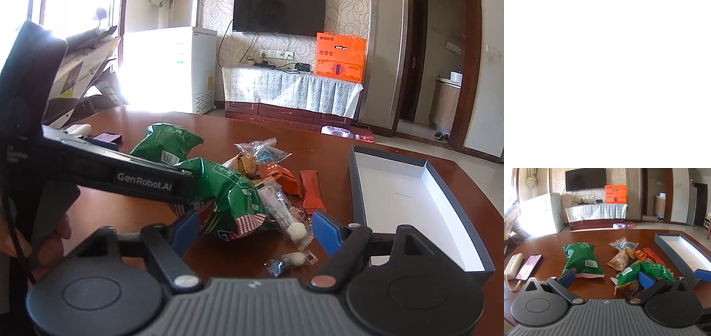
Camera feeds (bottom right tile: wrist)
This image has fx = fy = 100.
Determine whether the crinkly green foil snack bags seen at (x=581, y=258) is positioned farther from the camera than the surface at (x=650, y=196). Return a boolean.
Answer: False
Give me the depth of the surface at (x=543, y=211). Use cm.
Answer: 143.9
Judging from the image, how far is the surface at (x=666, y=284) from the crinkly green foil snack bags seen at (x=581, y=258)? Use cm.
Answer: 21.6
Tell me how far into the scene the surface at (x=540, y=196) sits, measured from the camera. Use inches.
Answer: 49.3
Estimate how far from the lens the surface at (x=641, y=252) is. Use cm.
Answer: 32.3
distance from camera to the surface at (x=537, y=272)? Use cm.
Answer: 27.4
